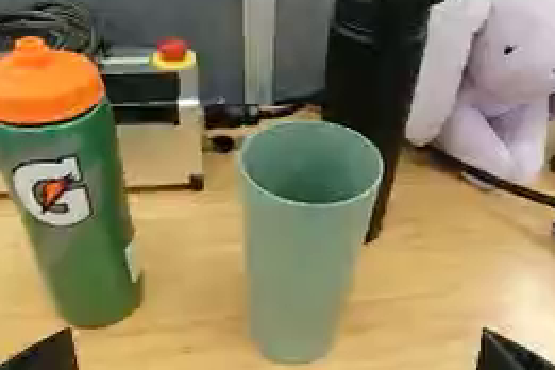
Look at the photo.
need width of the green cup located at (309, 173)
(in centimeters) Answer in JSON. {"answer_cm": 7.1}
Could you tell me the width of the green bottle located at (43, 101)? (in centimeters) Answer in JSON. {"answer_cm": 6.7}
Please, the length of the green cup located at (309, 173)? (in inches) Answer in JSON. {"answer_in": 6.8}
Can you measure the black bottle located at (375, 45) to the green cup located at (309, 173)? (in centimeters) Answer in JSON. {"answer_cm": 9.9}
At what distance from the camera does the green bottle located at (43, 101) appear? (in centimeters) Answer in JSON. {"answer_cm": 28.1}
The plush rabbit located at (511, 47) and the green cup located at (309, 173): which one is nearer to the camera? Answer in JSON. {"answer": "green cup"}
